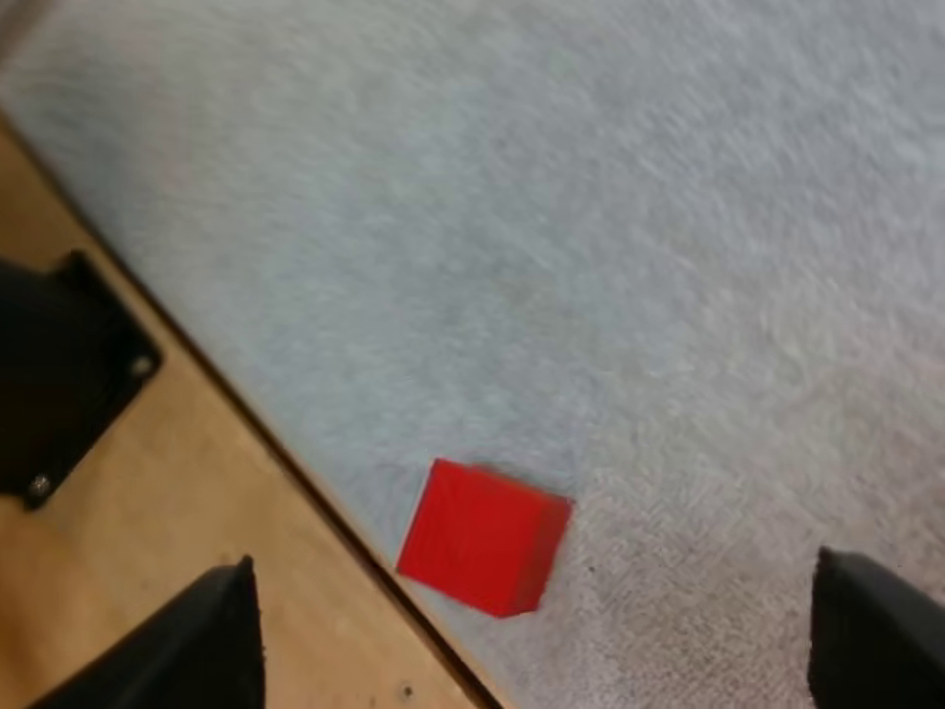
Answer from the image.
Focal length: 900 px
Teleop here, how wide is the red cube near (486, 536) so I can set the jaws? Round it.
Roughly 5 centimetres.
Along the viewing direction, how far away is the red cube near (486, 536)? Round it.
The depth is 29 centimetres.
